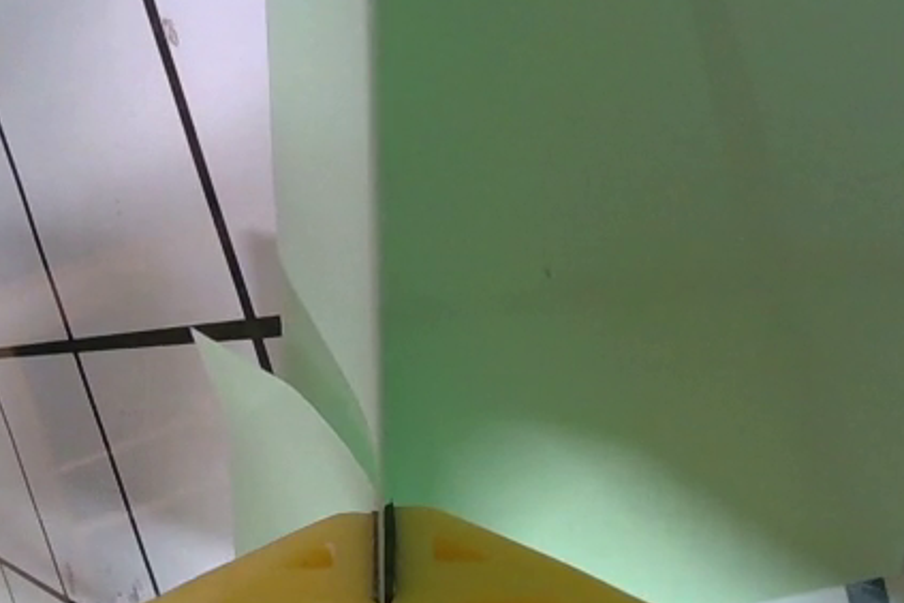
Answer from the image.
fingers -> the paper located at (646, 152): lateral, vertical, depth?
right by 2.6 centimeters; up by 4.2 centimeters; forward by 1.3 centimeters

